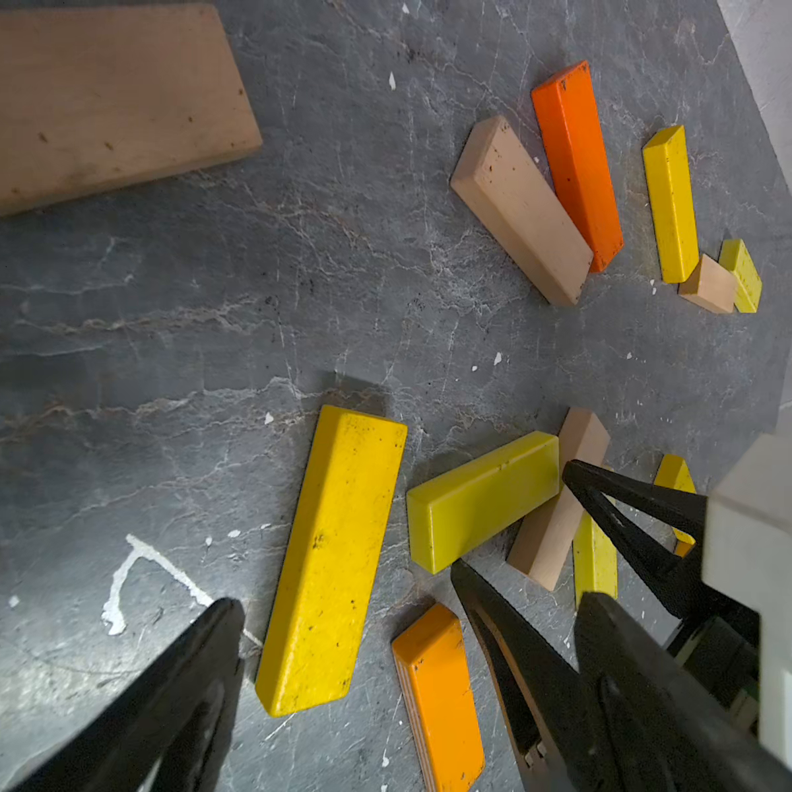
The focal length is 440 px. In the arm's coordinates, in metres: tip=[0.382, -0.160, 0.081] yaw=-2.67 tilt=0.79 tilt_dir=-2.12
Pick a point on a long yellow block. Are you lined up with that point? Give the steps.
Long yellow block: pixel (331, 561)
Going straight down, the gripper lands at: (296, 542)
Offset right in the image ≈ 0.010 m
Offset up in the image ≈ -0.007 m
Image right, in the arm's axes = (cos(yaw), sin(yaw)) = (cos(-2.67), sin(-2.67)) = (-0.891, -0.454)
Image up, in the arm's axes = (-sin(yaw), cos(yaw)) = (0.454, -0.891)
Move = offset right × image right + offset up × image up = 0.010 × (-0.891, -0.454) + (-0.007) × (0.454, -0.891) = (-0.012, 0.002) m
New position = tip + move = (0.382, -0.160) + (-0.012, 0.002) = (0.370, -0.158) m
Length of the move = √((-0.012)² + 0.002²) = 0.012 m
Lined up (within 0.02 m)? 0.012 < 0.02, so yes
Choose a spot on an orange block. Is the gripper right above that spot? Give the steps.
Orange block: pixel (438, 700)
Going straight down, the gripper lands at: (296, 542)
Offset right in the image ≈ 0.062 m
Offset up in the image ≈ -0.082 m
Image right, in the arm's axes = (cos(yaw), sin(yaw)) = (cos(-2.67), sin(-2.67)) = (-0.891, -0.454)
Image up, in the arm's axes = (-sin(yaw), cos(yaw)) = (0.454, -0.891)
Move = offset right × image right + offset up × image up = 0.062 × (-0.891, -0.454) + (-0.082) × (0.454, -0.891) = (-0.092, 0.045) m
New position = tip + move = (0.382, -0.160) + (-0.092, 0.045) = (0.290, -0.115) m
Length of the move = √((-0.092)² + 0.045²) = 0.102 m
Lined up (within 0.02 m)? 0.102 ≥ 0.02, so no
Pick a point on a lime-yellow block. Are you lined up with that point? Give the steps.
Lime-yellow block: pixel (483, 500)
Going straight down, the gripper lands at: (296, 542)
Offset right in the image ≈ 0.080 m
Offset up in the image ≈ -0.004 m
Image right, in the arm's axes = (cos(yaw), sin(yaw)) = (cos(-2.67), sin(-2.67)) = (-0.891, -0.454)
Image up, in the arm's axes = (-sin(yaw), cos(yaw)) = (0.454, -0.891)
Move = offset right × image right + offset up × image up = 0.080 × (-0.891, -0.454) + (-0.004) × (0.454, -0.891) = (-0.073, -0.033) m
New position = tip + move = (0.382, -0.160) + (-0.073, -0.033) = (0.309, -0.193) m
Length of the move = √((-0.073)² + (-0.033)²) = 0.080 m
Lined up (within 0.02 m)? 0.080 ≥ 0.02, so no
